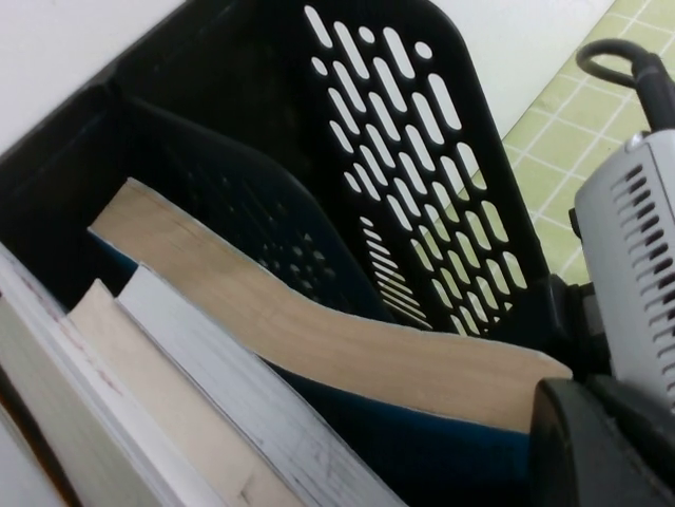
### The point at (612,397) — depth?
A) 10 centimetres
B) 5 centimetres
A)

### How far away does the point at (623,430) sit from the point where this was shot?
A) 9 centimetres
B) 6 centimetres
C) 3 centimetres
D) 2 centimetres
A)

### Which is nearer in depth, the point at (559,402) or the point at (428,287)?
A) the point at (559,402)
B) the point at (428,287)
A)

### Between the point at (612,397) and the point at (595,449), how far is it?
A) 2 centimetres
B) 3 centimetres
A)

